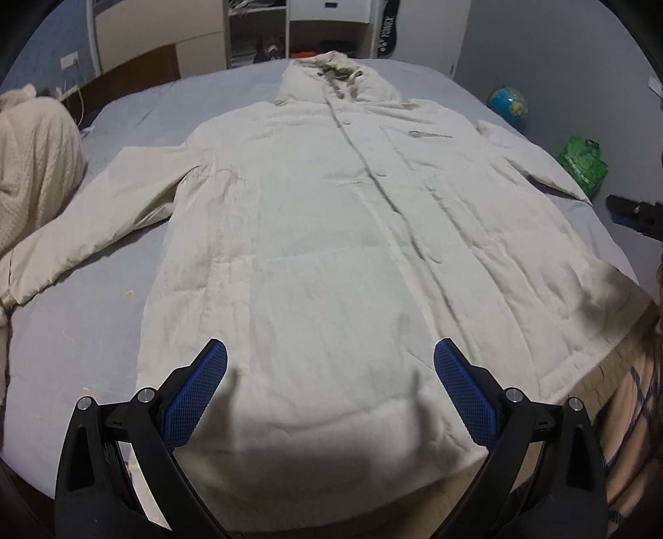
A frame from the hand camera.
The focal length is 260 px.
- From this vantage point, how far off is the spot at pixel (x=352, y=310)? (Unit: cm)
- 14.9 cm
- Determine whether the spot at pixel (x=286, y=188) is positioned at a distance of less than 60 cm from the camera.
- yep
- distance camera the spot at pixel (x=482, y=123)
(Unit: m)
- 0.430 m
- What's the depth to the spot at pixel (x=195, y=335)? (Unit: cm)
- 14.7 cm
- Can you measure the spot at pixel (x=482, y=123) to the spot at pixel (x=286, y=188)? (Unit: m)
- 0.493 m
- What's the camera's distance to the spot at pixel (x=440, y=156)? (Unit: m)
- 0.333 m
